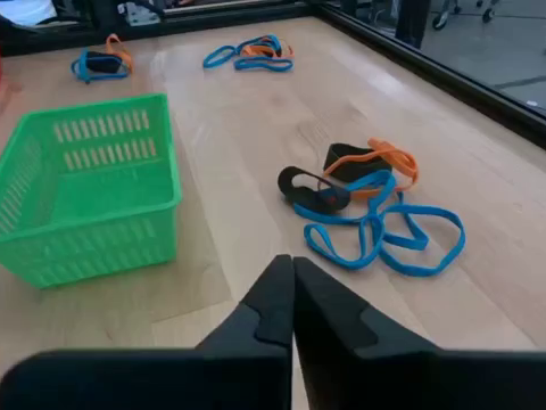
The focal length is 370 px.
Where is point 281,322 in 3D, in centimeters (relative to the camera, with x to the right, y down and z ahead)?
(0.1, 2.1, 6.6)

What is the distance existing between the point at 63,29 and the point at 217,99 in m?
0.373

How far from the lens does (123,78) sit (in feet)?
1.590

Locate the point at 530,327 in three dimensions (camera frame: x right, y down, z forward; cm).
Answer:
(13.7, 6.5, 20.0)

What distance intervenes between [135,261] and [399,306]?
0.158m

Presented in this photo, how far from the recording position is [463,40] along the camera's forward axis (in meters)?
3.096

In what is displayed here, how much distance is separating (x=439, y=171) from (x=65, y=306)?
0.290 m

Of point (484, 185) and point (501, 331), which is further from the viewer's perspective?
point (484, 185)

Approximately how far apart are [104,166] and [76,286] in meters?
0.126

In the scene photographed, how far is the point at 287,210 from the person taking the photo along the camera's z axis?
27.6 cm

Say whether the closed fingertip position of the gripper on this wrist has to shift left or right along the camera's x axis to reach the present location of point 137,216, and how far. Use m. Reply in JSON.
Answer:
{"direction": "left", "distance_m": 0.080}

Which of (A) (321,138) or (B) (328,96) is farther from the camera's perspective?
(B) (328,96)

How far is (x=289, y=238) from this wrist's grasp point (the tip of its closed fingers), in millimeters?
144

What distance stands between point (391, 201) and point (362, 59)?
0.302m

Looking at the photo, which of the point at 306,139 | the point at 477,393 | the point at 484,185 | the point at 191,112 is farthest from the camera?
the point at 191,112

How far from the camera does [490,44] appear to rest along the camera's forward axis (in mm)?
2975

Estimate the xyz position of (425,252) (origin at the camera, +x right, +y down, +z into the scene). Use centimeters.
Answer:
(9.9, 3.1, 24.2)

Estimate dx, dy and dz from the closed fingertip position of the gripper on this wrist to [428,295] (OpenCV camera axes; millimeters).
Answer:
(83, 34, 107)

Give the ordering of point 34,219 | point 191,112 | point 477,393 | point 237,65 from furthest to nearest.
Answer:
point 237,65 → point 191,112 → point 34,219 → point 477,393

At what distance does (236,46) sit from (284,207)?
1.281 ft

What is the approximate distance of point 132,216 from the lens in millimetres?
196

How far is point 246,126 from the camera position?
0.374m

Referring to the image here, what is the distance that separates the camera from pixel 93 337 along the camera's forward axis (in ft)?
0.653

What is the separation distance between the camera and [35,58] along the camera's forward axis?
0.556 meters

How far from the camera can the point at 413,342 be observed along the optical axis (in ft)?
0.201

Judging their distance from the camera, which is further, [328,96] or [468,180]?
[328,96]

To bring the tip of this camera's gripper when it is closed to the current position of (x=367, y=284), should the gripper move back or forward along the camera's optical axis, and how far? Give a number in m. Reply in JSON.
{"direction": "forward", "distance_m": 0.114}
